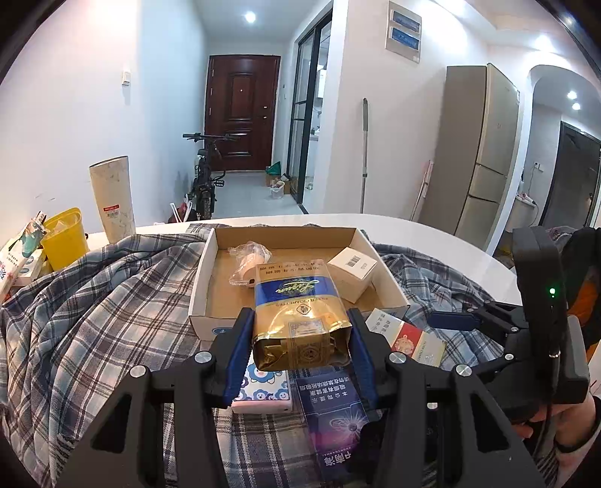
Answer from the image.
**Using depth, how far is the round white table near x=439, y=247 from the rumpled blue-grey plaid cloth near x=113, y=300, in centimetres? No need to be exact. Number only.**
63

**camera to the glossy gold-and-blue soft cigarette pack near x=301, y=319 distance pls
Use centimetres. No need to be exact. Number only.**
11

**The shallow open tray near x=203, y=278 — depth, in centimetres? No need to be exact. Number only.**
26

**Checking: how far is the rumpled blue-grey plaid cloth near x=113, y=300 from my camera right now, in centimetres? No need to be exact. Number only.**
22

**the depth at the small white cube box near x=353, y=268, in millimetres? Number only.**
281

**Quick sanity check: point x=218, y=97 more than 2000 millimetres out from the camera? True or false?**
True

